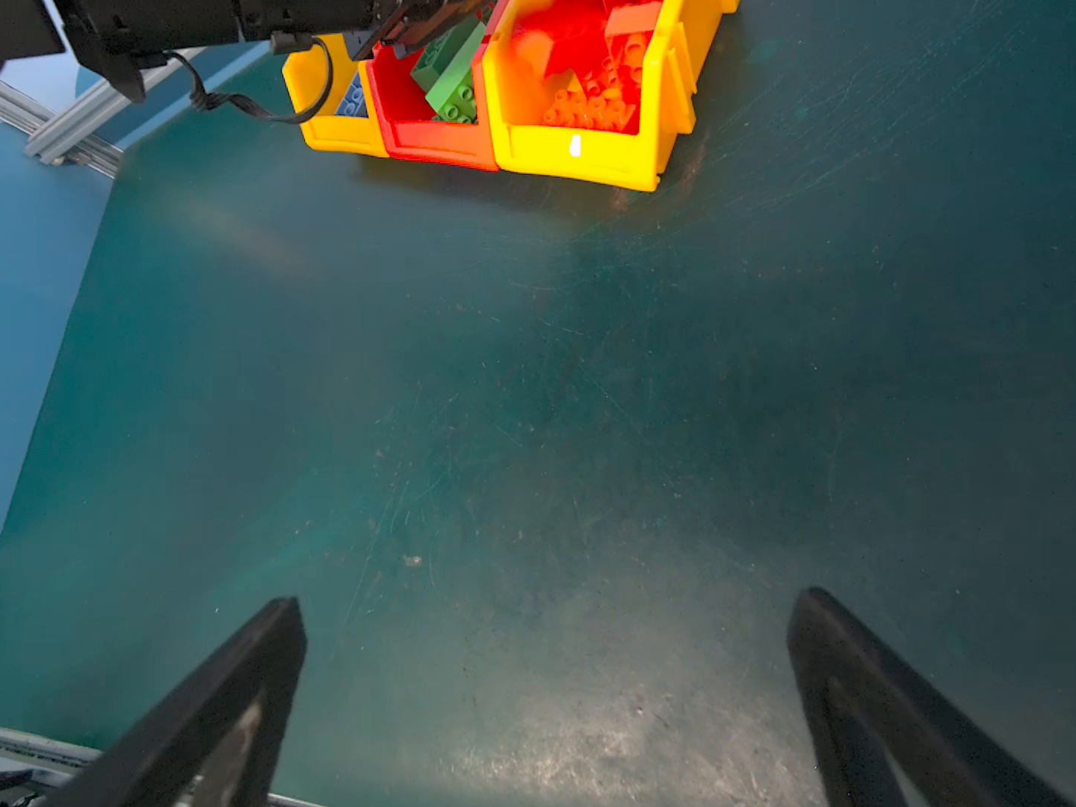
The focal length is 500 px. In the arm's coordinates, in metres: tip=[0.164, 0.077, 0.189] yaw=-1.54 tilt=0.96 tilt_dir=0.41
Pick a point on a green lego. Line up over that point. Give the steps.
Green lego: at (452, 92)
Where the gripper would land: (692, 590)
Error right in the image ≈ -0.119 m
Error up in the image ≈ 0.309 m
Image right, in the arm's axes = (cos(yaw), sin(yaw)) = (cos(-1.54), sin(-1.54)) = (0.031, -1.000)
Image up, in the arm's axes = (-sin(yaw), cos(yaw)) = (1.000, 0.031)
Move = error right × image right + error up × image up = -0.119 × (0.031, -1.000) + 0.309 × (1.000, 0.031) = (0.305, 0.129) m
New position = tip + move = (0.164, 0.077) + (0.305, 0.129) = (0.469, 0.206) m
Distance to move = √(0.305² + 0.129²) = 0.331 m
Lined up to begin with (within 0.02 m)? 0.331 ≥ 0.02, so no
